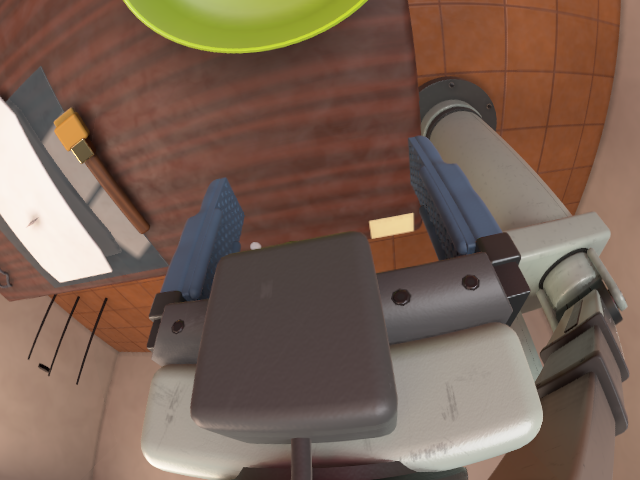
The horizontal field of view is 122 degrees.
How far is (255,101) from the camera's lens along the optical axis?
40.5 cm

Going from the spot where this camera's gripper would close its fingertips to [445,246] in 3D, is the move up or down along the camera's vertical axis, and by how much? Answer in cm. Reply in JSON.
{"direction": "down", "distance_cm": 3.5}

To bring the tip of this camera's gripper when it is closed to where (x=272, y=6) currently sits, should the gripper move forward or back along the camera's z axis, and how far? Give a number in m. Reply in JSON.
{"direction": "forward", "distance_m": 0.133}

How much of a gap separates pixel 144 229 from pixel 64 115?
11.14 inches

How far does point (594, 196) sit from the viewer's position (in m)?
1.343

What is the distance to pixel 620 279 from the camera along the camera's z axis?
116.5cm

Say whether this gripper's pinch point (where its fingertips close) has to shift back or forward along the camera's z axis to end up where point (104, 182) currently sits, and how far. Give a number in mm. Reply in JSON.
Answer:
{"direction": "forward", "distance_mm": 295}

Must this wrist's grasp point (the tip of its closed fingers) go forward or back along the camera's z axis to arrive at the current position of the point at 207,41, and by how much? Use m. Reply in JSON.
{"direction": "forward", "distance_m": 0.115}

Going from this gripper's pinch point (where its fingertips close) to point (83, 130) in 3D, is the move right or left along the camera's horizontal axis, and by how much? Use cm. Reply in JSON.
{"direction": "left", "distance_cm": 40.1}

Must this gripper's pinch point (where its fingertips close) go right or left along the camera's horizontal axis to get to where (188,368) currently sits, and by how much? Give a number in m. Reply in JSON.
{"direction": "left", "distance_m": 0.033}

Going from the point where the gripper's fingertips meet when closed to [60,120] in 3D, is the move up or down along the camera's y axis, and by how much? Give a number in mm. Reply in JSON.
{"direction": "up", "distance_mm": 171}

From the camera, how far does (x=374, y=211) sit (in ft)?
1.856

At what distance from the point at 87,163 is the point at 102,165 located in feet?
0.099

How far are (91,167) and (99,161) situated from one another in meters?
0.019

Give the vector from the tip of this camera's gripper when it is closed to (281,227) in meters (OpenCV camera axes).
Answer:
(-0.075, 0.008, 0.431)

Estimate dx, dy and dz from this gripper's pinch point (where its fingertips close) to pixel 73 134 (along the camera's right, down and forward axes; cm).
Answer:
(-41.8, -14.6, 21.2)

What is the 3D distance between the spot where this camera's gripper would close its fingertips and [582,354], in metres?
0.270

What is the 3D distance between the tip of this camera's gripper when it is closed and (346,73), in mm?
306

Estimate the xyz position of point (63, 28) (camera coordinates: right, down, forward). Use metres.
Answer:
(-0.402, -0.331, 0.261)

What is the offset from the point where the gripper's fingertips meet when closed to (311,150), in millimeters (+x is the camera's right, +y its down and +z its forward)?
(-14, -111, 315)
